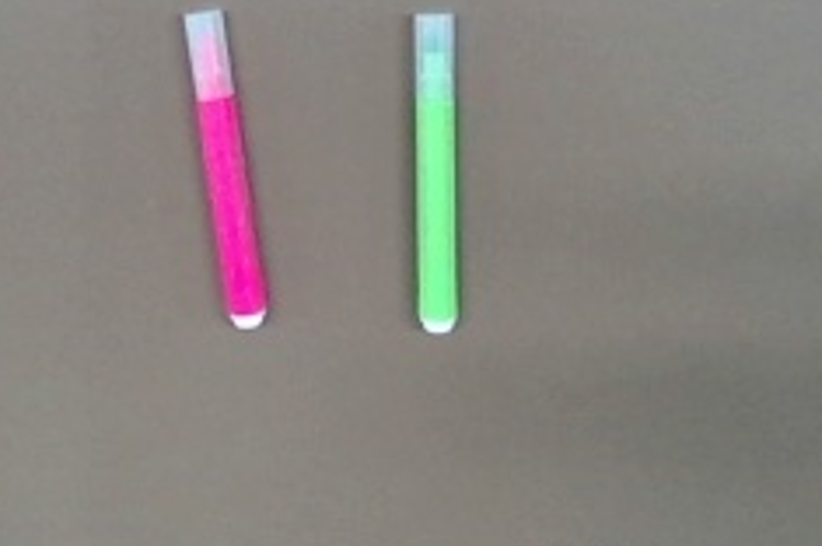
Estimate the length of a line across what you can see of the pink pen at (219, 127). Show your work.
Physical span ≈ 13.2 cm
Opposite edges: (201, 11), (250, 325)
Span in pixels = sqrt((250 - 201)^2 + (325 - 11)^2) = 318 px
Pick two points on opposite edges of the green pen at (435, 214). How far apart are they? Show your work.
Physical span ≈ 13.0 cm
Opposite edges: (435, 15), (435, 330)
Span in pixels = 330 - 15 = 315 px
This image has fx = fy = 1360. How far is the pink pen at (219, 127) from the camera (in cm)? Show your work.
Depth = focal length * physical span / span in pixels = 1360 * 13.2 / 318 = 56.5 cm
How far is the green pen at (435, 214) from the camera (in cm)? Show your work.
Depth = focal length * physical span / span in pixels = 1360 * 13.0 / 315 = 56.1 cm
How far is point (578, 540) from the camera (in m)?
0.581
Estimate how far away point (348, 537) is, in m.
0.583
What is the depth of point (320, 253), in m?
0.566
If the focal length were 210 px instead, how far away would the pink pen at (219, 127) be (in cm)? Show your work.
Depth = focal length * physical span / span in pixels = 210 * 13.2 / 318 = 8.7 cm
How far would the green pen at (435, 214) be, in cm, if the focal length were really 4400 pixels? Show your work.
Depth = focal length * physical span / span in pixels = 4400 * 13.0 / 315 = 181.6 cm
